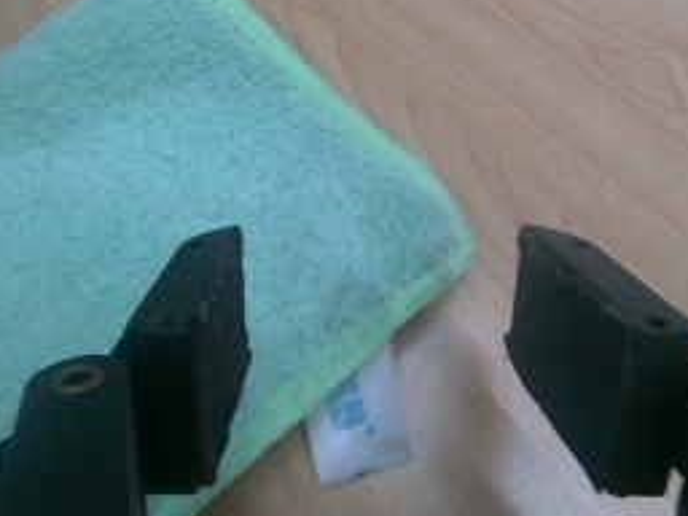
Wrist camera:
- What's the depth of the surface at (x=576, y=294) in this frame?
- ~3.2 in
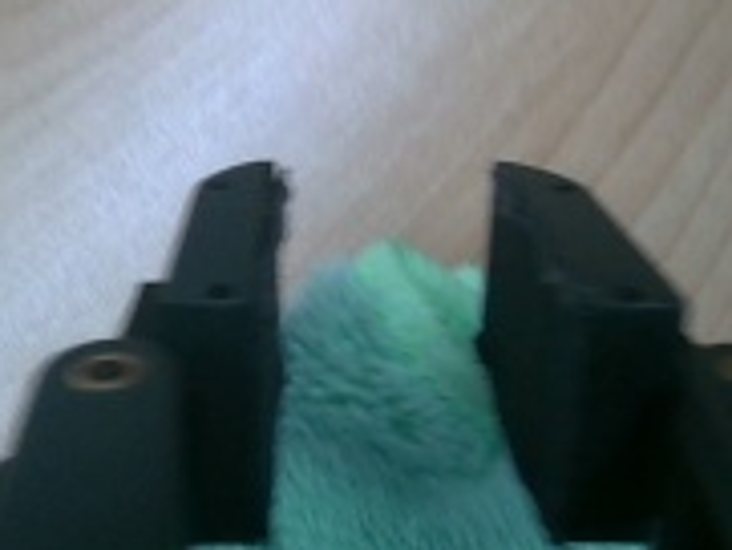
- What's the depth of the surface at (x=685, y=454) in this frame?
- ~3.0 in
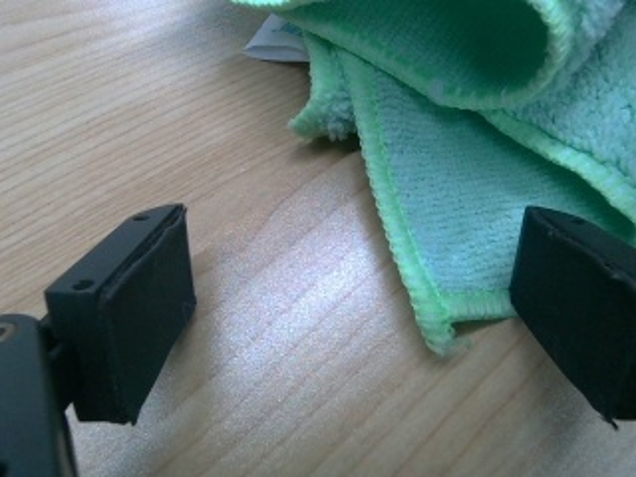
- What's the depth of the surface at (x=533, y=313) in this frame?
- ~3.3 in
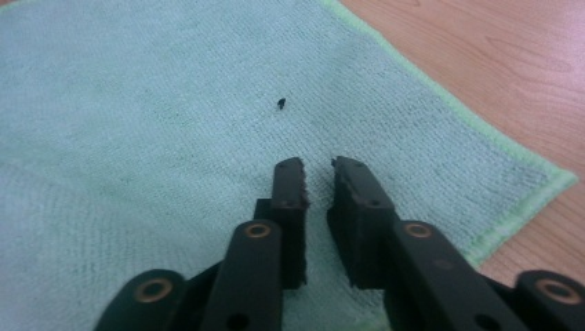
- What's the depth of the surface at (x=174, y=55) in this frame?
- ~5.7 in
